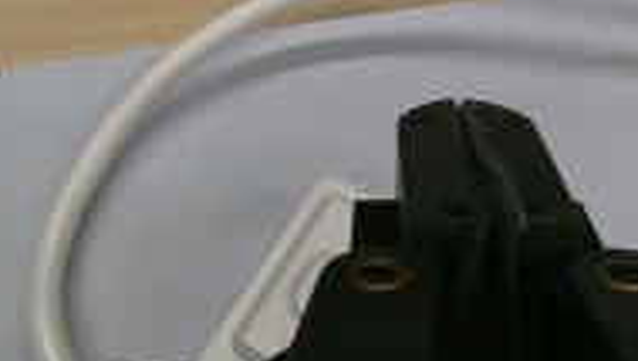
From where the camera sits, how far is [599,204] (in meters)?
0.183

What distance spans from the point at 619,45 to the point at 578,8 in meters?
0.017

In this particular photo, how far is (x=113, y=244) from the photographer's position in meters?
0.176

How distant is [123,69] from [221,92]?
0.026 m

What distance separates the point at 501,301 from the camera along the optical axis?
0.083 metres

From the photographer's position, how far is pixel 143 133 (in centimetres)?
19.0

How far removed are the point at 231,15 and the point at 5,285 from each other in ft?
0.264

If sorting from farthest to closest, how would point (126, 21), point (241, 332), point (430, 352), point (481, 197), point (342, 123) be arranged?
point (126, 21) → point (342, 123) → point (241, 332) → point (481, 197) → point (430, 352)

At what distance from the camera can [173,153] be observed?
187 mm

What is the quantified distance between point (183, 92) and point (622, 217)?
0.389ft

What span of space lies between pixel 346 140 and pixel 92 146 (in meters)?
0.061

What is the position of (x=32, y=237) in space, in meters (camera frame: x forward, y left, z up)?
(0.176, 0.064, -0.013)

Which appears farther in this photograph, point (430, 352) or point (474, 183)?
point (474, 183)

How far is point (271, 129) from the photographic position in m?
0.192

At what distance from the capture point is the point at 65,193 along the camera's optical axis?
0.566 ft

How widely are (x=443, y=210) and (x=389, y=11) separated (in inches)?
5.59

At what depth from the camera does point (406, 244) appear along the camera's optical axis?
0.084m

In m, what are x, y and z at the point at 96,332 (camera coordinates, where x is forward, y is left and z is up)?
(0.166, 0.047, -0.033)

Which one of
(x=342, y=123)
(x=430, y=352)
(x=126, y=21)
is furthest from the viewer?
(x=126, y=21)

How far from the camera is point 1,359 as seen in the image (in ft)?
0.535

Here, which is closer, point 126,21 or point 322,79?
point 322,79

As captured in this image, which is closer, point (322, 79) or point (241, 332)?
point (241, 332)

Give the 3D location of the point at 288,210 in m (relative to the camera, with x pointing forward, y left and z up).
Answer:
(0.181, 0.007, -0.007)
